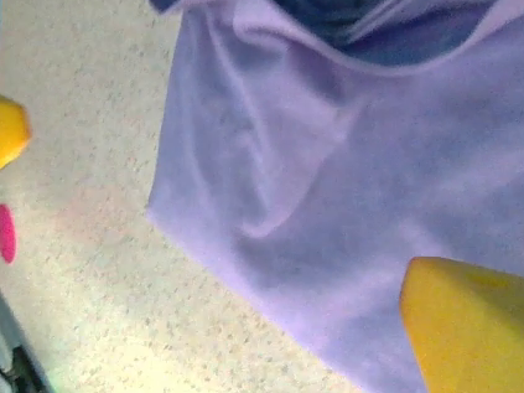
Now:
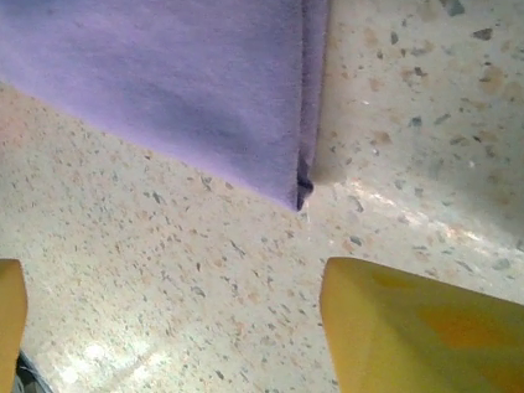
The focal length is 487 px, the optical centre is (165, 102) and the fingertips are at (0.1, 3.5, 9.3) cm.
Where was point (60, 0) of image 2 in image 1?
[309, 267]
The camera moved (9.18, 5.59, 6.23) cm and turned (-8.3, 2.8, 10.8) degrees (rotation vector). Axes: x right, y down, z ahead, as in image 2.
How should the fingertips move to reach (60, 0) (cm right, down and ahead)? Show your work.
Match in image 1: (309, 267)
Lens distortion: small
Without the rotation = (309, 267) rotated by (8.3, -2.8, -10.8) degrees = (300, 164)
Parallax in x = 300 - 60 = 240 px
Pixels from centre = 300 - 165 = 135 px
Depth = (focal length * move right - pixels from centre * move ahead) / parallax = (487 * 9.18 - 135 * 6.23) / 240 = (4470.66 - 841.05) / 240 = 3629.61 / 240 = 15.1 cm
Right of the camera = (x - centre x) * depth / focal length = (60 - 165) * 15.1 / 487 = -3.3 cm
Down from the camera = (y - centre y) * depth / focal length = (0 - 102) * 15.1 / 487 = -3.2 cm
From the fingertips = (right, down, depth) - fingertips = (-3.3, -3.2, 15.1) - (0.1, 3.5, 9.3) = (-3.4, -6.7, 5.8) cm
Between the fingers? no
